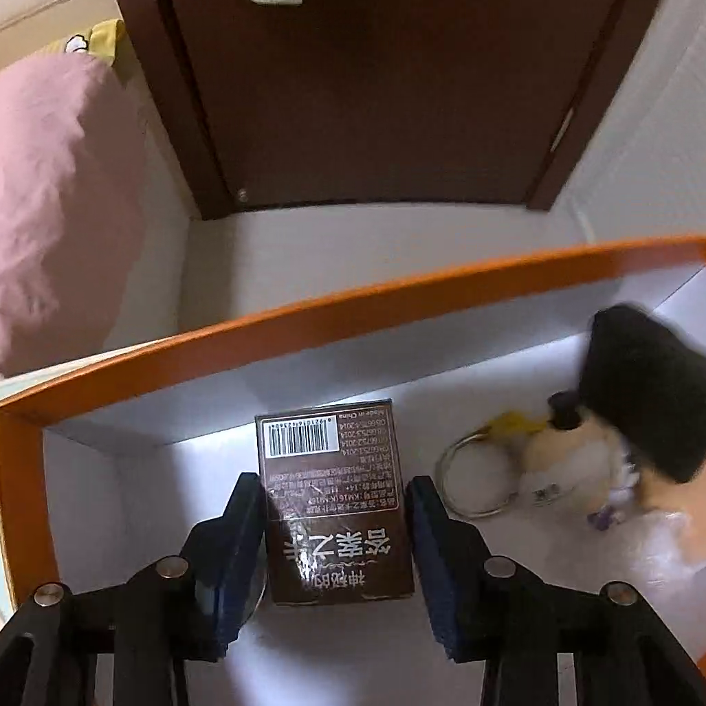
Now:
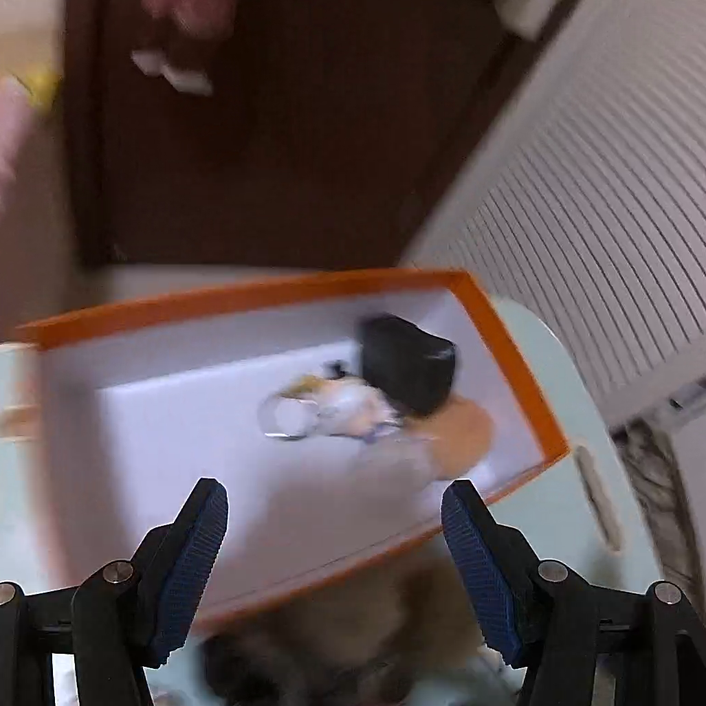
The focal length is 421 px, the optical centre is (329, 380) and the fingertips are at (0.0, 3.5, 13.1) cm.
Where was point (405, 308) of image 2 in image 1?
[647, 294]
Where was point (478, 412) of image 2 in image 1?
out of view
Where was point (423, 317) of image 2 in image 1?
[670, 307]
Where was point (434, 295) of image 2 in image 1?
[687, 274]
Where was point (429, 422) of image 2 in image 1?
[681, 487]
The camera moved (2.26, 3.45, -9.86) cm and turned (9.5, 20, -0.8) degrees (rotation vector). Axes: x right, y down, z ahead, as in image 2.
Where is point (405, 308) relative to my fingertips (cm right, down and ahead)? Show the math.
Same point in image 1: (647, 294)
Lens distortion: too large to triangulate
Depth ≈ 24.5 cm
Right of the camera = (x - centre x) * depth / focal length = (405 - 329) * 24.5 / 421 = 4.4 cm
Down from the camera = (y - centre y) * depth / focal length = (308 - 380) * 24.5 / 421 = -4.2 cm
Offset = (right, down, depth) - fingertips = (4.4, -4.2, 24.5) - (0.0, 3.5, 13.1) = (4.4, -7.7, 11.4) cm
Is that point where the fingertips would close? no
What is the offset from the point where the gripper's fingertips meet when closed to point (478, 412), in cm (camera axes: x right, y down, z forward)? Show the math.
Same point in image 1: out of view, so can't triangulate
Depth ≈ 22.5 cm
Right of the camera ≈ 8.4 cm
Down from the camera ≈ 1.8 cm
Offset = (right, down, depth) - fingertips = (8.4, 1.8, 22.5) - (0.0, 3.5, 13.1) = (8.4, -1.7, 9.4) cm
Is that point where the fingertips would close? no
